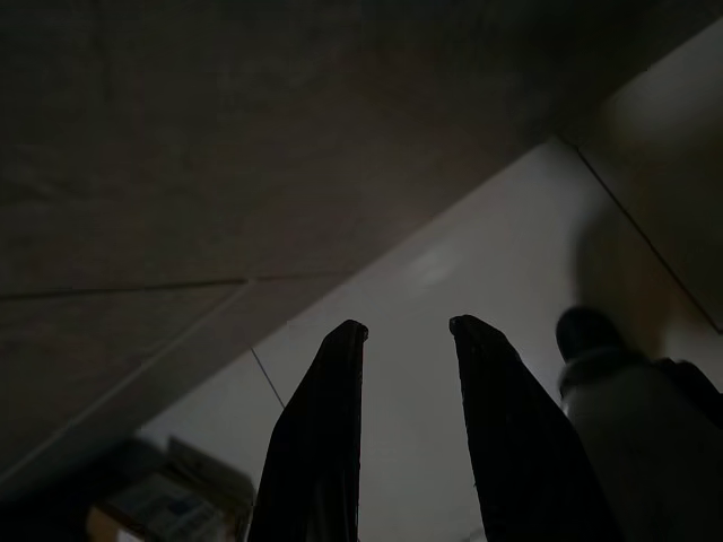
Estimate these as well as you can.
What's the camera's distance to pixel (391, 60)?
1) 7.8 in
2) 4.4 in
1)
Work out how far pixel (589, 172) is from the camera's viewpoint.
1) 43.9 in
2) 23.3 in
2)
How far away does pixel (196, 175) sit from the point where this was shot?
1) 25.2 in
2) 7.9 in
3) 14.1 in
2)
Distance from camera: which is greater, pixel (601, 184) or pixel (286, 120)?
1) pixel (286, 120)
2) pixel (601, 184)
2)
Tell me the distance from the camera to pixel (107, 278).
1) 9.6 in
2) 15.6 in
3) 5.9 in
1)
So is pixel (10, 18) further from the camera than 2 in, would you say?
1) No
2) Yes
2)
